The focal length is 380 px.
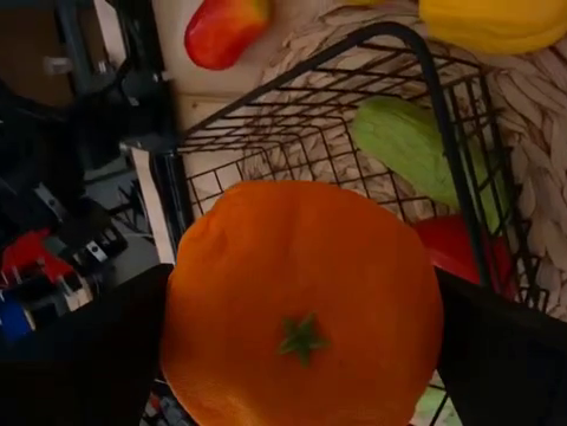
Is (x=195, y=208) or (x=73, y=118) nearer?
(x=73, y=118)

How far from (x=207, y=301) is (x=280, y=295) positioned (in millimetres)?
15

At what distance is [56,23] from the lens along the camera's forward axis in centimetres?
195.2

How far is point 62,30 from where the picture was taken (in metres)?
1.91

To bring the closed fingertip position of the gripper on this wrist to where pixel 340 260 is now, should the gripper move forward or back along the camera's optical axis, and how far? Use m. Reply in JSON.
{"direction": "back", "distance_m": 0.029}

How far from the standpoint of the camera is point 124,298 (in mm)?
78

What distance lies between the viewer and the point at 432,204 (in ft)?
1.01

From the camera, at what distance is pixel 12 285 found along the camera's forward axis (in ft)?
12.21

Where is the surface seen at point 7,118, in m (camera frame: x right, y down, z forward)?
(-0.235, -0.080, 0.312)

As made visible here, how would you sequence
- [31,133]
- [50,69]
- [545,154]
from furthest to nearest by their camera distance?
[50,69] > [31,133] > [545,154]

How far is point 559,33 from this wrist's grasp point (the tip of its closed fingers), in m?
0.19

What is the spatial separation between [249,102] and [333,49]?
0.224 ft

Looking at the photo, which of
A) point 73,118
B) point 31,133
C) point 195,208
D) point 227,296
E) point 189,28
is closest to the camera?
point 227,296

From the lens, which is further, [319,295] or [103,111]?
[103,111]

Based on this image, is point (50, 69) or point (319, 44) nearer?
point (319, 44)

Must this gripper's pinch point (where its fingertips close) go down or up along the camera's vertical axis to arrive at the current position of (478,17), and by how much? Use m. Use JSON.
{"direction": "up", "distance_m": 0.115}

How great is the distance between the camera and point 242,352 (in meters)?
0.08

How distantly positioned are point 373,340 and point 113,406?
2.04 inches

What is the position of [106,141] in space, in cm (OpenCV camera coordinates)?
(-23.9, -9.6, 50.4)

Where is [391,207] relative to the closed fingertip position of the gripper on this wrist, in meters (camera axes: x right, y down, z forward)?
(0.089, -0.025, 0.227)

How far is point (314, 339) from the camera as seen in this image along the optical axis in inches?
3.08

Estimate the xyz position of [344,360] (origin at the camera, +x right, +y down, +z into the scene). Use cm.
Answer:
(1.2, 3.0, 7.8)

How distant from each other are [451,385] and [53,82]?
244.9 centimetres

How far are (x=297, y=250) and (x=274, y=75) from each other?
1.076 ft

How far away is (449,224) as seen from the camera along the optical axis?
25.3cm

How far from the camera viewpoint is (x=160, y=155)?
0.61 m

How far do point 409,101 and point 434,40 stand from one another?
41 millimetres
